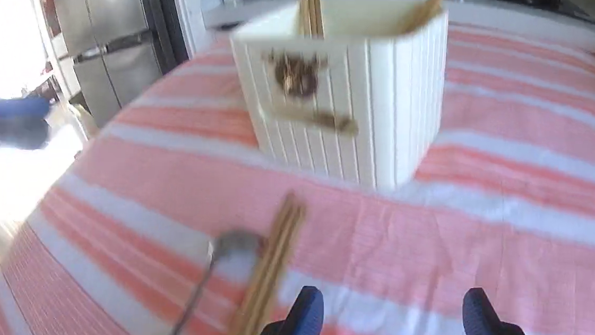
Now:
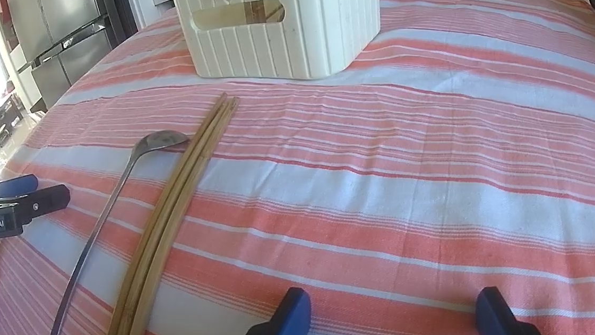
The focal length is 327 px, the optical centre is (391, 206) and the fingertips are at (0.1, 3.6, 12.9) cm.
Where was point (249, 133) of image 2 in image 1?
[323, 247]
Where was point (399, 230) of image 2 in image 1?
out of view
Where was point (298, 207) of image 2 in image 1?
[371, 334]
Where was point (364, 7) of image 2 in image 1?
[431, 117]
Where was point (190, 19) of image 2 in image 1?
[257, 104]
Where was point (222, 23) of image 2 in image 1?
[291, 118]
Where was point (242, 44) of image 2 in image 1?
[312, 143]
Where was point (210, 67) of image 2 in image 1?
[276, 150]
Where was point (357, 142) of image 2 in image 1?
[419, 275]
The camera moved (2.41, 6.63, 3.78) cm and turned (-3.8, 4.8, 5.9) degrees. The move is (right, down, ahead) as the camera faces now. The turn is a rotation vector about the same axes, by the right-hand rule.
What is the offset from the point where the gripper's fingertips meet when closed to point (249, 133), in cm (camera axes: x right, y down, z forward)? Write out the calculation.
Same point in image 1: (323, 247)
Lens distortion: too large to triangulate
Depth by eye ~ 18.8 cm
Right of the camera ~ -8.9 cm
Down from the camera ~ -4.6 cm
Offset = (right, down, depth) - fingertips = (-8.9, -4.6, 18.8) - (0.1, 3.6, 12.9) = (-9.0, -8.2, 5.9) cm
Would the fingertips close on that exact spot? no
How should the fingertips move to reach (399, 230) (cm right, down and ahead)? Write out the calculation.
Same point in image 1: out of view, so can't triangulate
Depth by eye ~ 14.2 cm
Right of the camera = (x - centre x) * depth / focal length = (399 - 391) * 14.2 / 327 = 0.3 cm
Down from the camera = (y - centre y) * depth / focal length = (230 - 206) * 14.2 / 327 = 1.0 cm
Offset = (right, down, depth) - fingertips = (0.3, 1.0, 14.2) - (0.1, 3.6, 12.9) = (0.2, -2.6, 1.3) cm
Would the fingertips close on that exact spot? no
